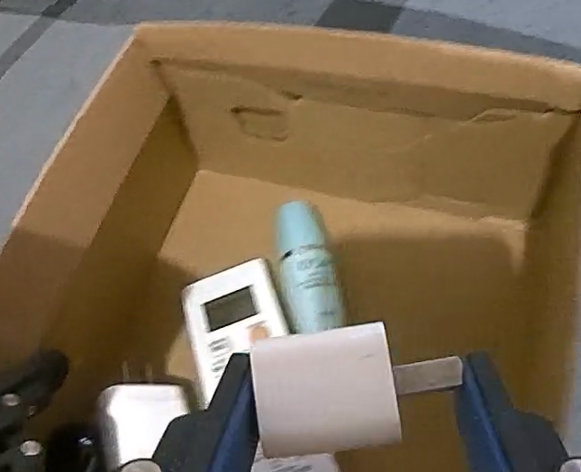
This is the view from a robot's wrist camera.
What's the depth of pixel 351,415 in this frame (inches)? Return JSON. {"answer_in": 4.2}
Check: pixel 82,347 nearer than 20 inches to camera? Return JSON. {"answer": true}
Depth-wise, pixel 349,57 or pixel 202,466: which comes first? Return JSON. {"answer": "pixel 202,466"}
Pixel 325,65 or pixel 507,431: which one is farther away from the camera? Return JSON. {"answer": "pixel 325,65"}
